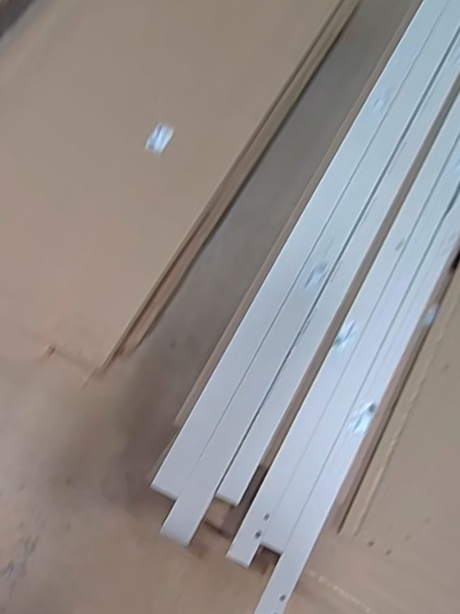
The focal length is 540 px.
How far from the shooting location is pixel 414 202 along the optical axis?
1.125 m

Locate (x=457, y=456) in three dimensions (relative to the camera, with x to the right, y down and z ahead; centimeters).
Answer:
(39.5, 25.9, 89.2)

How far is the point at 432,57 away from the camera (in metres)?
1.302

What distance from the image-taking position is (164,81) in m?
1.381

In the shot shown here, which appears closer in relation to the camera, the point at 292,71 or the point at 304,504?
the point at 304,504

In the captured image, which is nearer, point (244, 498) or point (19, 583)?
point (244, 498)

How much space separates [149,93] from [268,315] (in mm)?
651

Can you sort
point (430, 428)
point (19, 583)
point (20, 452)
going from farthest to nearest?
1. point (20, 452)
2. point (19, 583)
3. point (430, 428)

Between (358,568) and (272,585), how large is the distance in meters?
0.147

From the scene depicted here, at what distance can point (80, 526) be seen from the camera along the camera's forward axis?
106.8cm

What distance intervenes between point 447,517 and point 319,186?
2.258ft

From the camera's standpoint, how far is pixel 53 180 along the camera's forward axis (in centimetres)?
126.5

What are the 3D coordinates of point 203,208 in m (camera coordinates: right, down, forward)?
(-0.053, -0.199, 1.211)

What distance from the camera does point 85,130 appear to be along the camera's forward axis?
1.335 meters

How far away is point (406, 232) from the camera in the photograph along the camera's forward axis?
1094mm

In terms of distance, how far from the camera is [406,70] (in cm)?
128.6

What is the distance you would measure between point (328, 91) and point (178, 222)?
28.18 inches

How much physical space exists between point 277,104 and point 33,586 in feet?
3.838

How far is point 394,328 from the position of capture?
39.26 inches

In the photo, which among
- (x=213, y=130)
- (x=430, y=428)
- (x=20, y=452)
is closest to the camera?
(x=430, y=428)

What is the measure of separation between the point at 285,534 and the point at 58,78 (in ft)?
3.806

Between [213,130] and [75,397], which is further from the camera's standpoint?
[213,130]

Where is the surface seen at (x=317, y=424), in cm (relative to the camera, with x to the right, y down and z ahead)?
(15.4, 20.8, 92.2)
